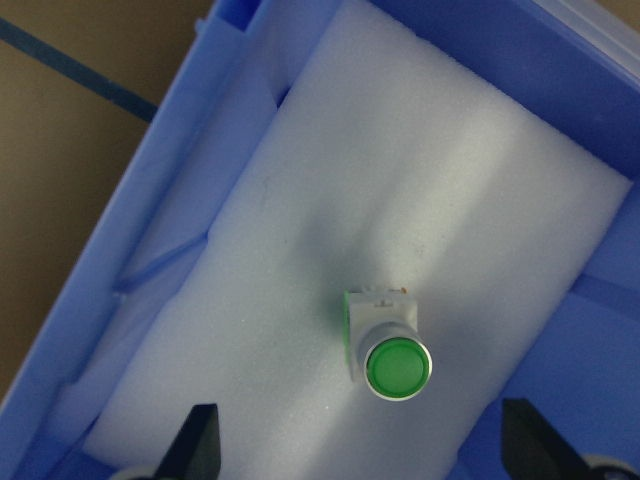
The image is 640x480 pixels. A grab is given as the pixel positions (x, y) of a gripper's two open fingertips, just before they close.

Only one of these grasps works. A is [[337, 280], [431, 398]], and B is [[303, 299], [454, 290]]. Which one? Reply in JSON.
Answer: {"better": "A", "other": "slips"}

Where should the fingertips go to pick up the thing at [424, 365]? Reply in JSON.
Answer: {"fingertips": [[326, 340], [435, 338]]}

